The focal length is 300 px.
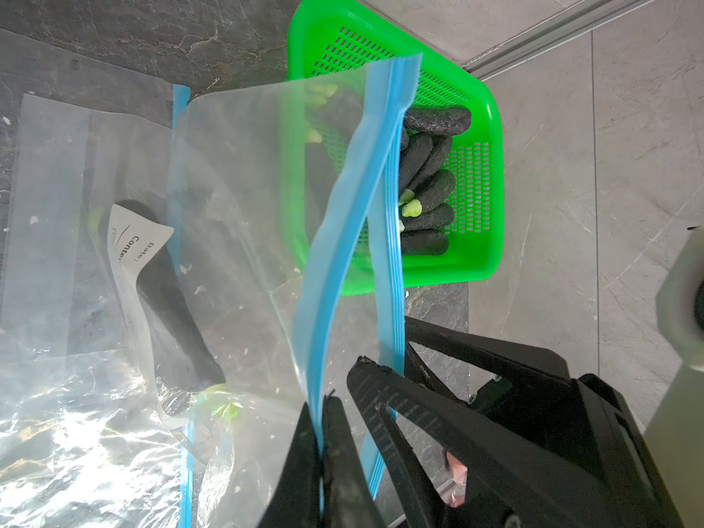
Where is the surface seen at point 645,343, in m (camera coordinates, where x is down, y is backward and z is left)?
(0.111, -0.493, -0.434)

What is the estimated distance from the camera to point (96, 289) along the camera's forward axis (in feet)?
0.736

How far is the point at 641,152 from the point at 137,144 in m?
0.673

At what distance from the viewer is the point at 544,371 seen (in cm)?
12.9

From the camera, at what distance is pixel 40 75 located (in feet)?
0.647

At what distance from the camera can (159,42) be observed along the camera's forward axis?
0.249 meters

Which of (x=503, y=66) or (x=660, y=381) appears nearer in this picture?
(x=660, y=381)

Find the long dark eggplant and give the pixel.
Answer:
(175, 310)

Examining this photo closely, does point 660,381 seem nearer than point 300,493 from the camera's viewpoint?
No

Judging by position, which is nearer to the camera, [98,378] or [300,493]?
[300,493]

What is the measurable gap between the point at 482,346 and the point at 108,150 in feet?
0.999

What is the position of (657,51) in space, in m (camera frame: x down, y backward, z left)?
(-0.292, -0.468, -0.442)

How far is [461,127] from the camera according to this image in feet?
1.459

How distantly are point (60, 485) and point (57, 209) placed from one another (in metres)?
0.204

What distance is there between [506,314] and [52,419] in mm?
692

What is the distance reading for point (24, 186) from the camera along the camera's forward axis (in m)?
0.194

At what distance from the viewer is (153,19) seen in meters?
0.245

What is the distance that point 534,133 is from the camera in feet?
1.929
